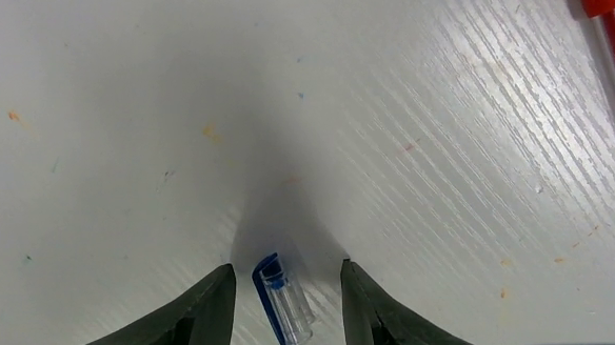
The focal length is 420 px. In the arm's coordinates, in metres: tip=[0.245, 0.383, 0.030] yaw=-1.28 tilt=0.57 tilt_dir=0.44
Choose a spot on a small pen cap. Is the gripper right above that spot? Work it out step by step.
Small pen cap: pixel (289, 317)
Where the gripper would land: (288, 269)
Error right in the image: about 0.000 m
Error up in the image: about -0.022 m
Image right, in the arm's axes = (cos(yaw), sin(yaw)) = (cos(-1.28), sin(-1.28)) = (0.287, -0.958)
Image up, in the arm's axes = (-sin(yaw), cos(yaw)) = (0.958, 0.287)
Move = error right * image right + error up * image up = 0.000 * (0.287, -0.958) + (-0.022) * (0.958, 0.287) = (-0.021, -0.006) m
New position = tip + move = (0.245, 0.383) + (-0.021, -0.006) = (0.224, 0.377) m
Length of the move = sqrt((-0.021)^2 + (-0.006)^2) = 0.022 m
Lined up (within 0.02 m)? 0.022 >= 0.02, so no
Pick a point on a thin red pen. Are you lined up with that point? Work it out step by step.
Thin red pen: pixel (609, 9)
Where the gripper would land: (288, 269)
Error right in the image: about 0.089 m
Error up in the image: about 0.081 m
Image right, in the arm's axes = (cos(yaw), sin(yaw)) = (cos(-1.28), sin(-1.28)) = (0.287, -0.958)
Image up, in the arm's axes = (-sin(yaw), cos(yaw)) = (0.958, 0.287)
Move = error right * image right + error up * image up = 0.089 * (0.287, -0.958) + 0.081 * (0.958, 0.287) = (0.103, -0.062) m
New position = tip + move = (0.245, 0.383) + (0.103, -0.062) = (0.348, 0.321) m
Length of the move = sqrt(0.103^2 + (-0.062)^2) = 0.120 m
Lined up (within 0.02 m)? 0.120 >= 0.02, so no
